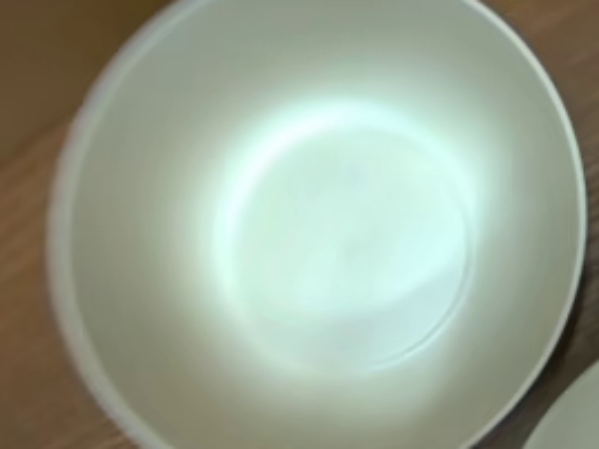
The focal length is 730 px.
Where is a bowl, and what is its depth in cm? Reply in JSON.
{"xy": [316, 240], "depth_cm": 28.6}
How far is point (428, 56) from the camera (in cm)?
24.1
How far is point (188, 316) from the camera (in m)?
0.279
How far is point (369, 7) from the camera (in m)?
0.234
